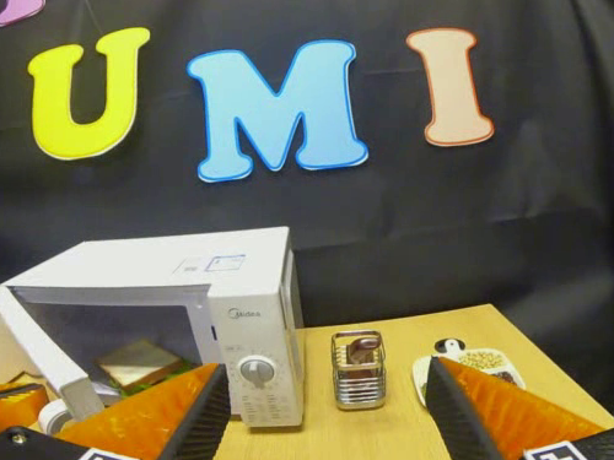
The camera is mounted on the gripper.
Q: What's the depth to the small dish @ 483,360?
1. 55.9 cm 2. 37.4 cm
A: 1
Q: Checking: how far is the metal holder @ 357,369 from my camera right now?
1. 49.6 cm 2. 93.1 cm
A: 1
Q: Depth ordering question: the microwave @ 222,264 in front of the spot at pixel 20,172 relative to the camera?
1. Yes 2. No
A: 1
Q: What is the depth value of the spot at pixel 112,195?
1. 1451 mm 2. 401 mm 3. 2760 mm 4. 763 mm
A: 4
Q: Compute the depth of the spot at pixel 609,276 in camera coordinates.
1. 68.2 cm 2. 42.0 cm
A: 1
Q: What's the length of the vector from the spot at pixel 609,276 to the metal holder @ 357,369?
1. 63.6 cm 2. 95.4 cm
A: 1
